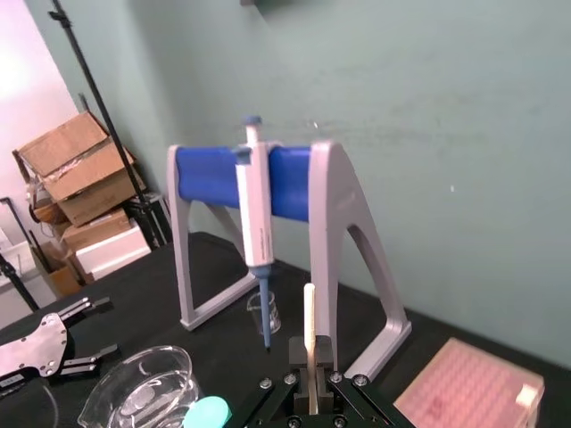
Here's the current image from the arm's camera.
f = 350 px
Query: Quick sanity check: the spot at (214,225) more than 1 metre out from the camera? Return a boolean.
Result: true
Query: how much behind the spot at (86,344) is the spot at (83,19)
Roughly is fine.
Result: 1.0 metres
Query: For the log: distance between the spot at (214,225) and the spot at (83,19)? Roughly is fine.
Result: 1.1 metres
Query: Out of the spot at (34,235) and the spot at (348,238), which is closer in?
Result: the spot at (348,238)
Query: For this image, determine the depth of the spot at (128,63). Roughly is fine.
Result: 1.4 metres
